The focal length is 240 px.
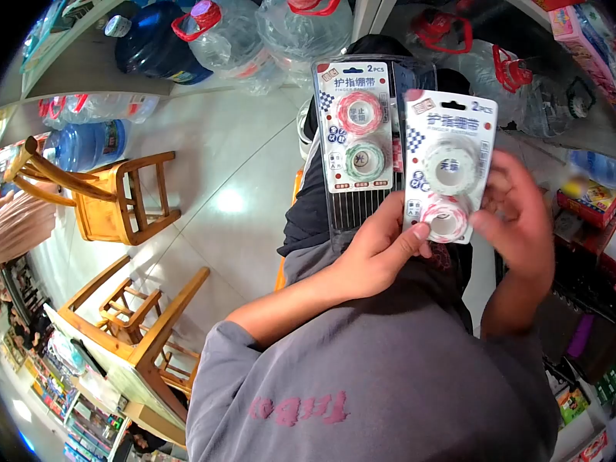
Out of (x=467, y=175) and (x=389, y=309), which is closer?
(x=467, y=175)

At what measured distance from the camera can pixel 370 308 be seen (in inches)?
11.14

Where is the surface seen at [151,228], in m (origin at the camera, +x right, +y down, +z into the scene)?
(-0.603, -0.013, 0.761)

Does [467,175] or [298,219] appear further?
[298,219]

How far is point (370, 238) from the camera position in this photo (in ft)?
0.75

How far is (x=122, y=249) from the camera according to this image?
45.04 inches

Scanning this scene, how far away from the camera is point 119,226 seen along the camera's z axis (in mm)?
637

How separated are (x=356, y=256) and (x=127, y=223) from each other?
0.81m

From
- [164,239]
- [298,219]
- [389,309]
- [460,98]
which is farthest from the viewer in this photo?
[164,239]

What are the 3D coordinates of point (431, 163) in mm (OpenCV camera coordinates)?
(105, -60, 178)

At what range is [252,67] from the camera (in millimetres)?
556

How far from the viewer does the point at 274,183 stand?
930mm

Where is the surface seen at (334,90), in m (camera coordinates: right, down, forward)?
(0.029, -0.167, 0.244)

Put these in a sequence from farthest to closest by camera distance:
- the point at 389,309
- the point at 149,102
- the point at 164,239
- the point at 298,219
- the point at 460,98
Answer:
1. the point at 164,239
2. the point at 149,102
3. the point at 298,219
4. the point at 389,309
5. the point at 460,98

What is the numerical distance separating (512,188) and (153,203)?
1260mm

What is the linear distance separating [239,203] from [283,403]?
86.8 cm

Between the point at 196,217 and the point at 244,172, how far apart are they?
0.33 metres

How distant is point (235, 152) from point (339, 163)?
754 mm

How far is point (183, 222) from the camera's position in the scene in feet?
3.39

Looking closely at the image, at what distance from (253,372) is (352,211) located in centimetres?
27.7

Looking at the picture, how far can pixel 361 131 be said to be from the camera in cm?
24.2

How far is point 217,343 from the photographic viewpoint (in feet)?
0.93

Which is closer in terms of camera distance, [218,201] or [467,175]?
[467,175]
